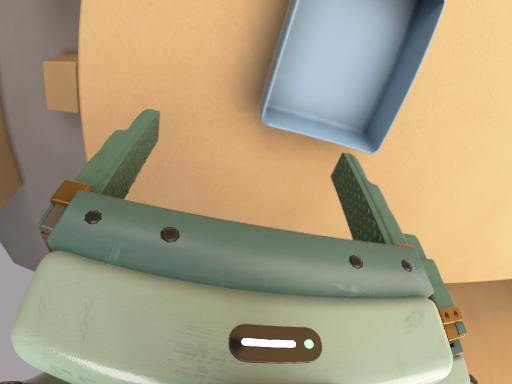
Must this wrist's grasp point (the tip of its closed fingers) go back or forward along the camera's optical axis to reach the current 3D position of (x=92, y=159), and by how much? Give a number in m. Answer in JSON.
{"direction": "back", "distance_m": 0.061}

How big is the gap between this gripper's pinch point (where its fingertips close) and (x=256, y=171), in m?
0.205

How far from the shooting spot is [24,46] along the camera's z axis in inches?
28.27

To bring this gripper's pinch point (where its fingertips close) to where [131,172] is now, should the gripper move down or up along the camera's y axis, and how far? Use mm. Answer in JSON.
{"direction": "down", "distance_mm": 19}

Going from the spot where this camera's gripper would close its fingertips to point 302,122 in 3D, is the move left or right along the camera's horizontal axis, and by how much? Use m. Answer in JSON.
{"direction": "right", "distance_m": 0.055}

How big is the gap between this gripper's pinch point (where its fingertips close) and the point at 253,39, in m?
0.163

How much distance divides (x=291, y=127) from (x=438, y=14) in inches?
7.93

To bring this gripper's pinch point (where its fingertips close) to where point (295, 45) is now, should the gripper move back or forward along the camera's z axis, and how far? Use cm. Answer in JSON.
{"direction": "forward", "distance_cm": 9.0}

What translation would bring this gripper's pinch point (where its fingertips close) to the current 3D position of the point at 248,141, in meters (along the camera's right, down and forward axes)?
(-0.007, -0.036, 0.174)

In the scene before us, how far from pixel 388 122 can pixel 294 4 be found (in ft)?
0.520

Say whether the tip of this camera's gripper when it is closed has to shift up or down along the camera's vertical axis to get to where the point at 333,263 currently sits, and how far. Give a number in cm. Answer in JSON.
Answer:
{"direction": "down", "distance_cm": 4.7}

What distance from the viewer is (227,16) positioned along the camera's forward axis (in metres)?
0.225

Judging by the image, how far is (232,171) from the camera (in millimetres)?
354

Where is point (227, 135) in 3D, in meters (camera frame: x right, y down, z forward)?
(-0.036, -0.071, 0.319)

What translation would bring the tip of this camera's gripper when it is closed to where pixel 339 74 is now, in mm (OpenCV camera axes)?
(96, -103, 108)

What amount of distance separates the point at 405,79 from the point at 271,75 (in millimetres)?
144

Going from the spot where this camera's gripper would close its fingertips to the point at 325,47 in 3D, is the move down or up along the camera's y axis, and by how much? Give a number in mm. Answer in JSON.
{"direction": "up", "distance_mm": 126}

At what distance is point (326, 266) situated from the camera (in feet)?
0.209

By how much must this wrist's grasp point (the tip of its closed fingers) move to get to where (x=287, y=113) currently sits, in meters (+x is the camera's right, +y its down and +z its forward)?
(0.039, -0.062, 0.137)

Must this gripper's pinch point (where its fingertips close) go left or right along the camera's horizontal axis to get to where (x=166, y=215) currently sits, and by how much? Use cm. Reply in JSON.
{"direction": "left", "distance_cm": 2.0}
